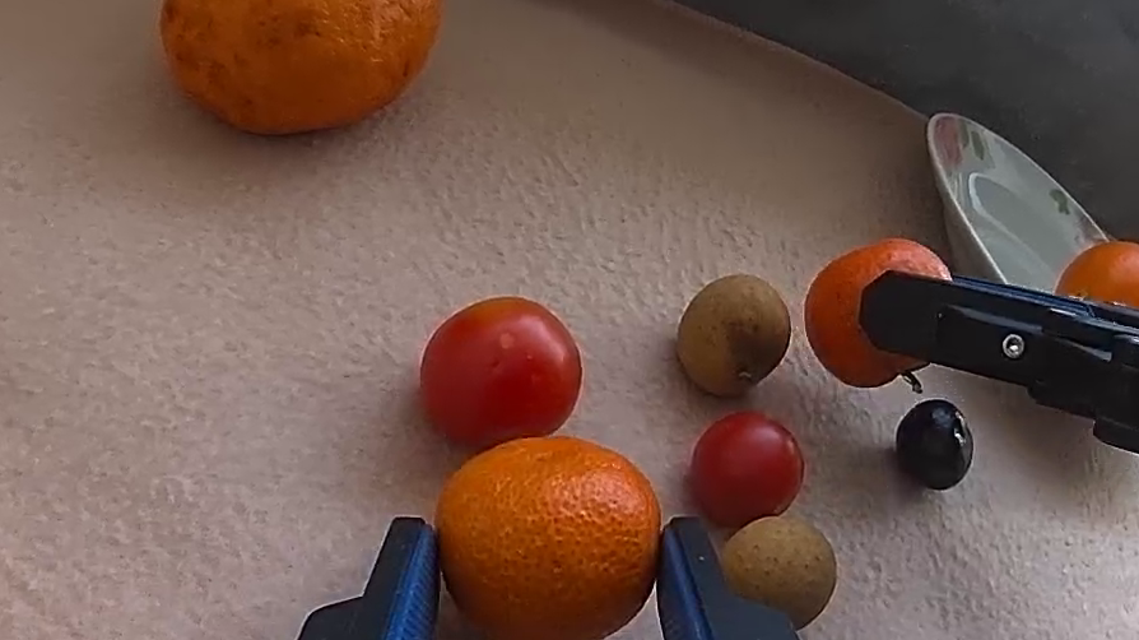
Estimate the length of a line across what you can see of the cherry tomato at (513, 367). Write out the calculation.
Actual size ≈ 3.1 cm
Edges: (420, 387), (579, 353)
Size in pixels = √((579 - 420)² + (387 - 353)²) = 163 px
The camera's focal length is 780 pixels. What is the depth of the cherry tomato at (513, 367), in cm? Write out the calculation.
Distance from the camera = focal length · actual size / size in pixels = 780 · 3.1 / 163 = 14.8 cm
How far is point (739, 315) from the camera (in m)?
0.181
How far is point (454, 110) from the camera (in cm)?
22.0
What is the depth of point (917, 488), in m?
0.203
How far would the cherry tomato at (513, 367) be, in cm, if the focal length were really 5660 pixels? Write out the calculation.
Distance from the camera = focal length · actual size / size in pixels = 5660 · 3.1 / 163 = 107.6 cm
